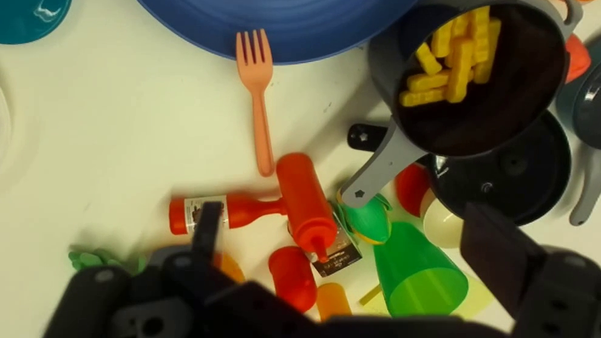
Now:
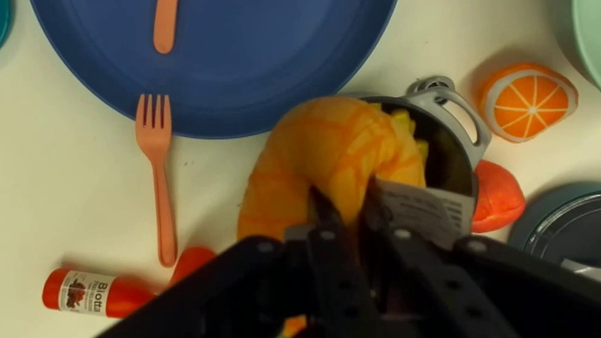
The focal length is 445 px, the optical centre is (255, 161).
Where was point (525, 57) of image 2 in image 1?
out of view
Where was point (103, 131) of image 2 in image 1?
[189, 71]
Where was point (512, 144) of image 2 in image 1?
hidden
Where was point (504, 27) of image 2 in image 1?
out of view
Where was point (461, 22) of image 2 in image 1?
out of view
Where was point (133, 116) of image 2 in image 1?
[232, 55]
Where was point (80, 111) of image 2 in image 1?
[162, 56]
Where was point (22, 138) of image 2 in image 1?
[109, 94]
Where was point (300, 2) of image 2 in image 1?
out of view
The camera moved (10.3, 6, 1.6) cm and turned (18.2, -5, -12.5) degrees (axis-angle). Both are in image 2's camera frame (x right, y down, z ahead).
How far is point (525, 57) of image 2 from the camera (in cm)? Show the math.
Same point in image 1: out of view, so can't triangulate
Depth: about 32.1 cm
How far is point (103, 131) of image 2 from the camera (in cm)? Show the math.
Same point in image 1: (189, 71)
Lens distortion: small
Without the rotation = (189, 71) rotated by (-18.2, 5, 12.5) degrees = (234, 205)
Disparity in x = 234 - 103 = 131 px
Pixels from centre = 234 - 255 = -21 px
Depth = (focal length * move right - pixels from centre * move ahead) / disparity = (445 * 10.3 - (-21) * 1.6) / 131 = (4583.5 - (-33.6)) / 131 = 4617.1 / 131 = 35.2 cm
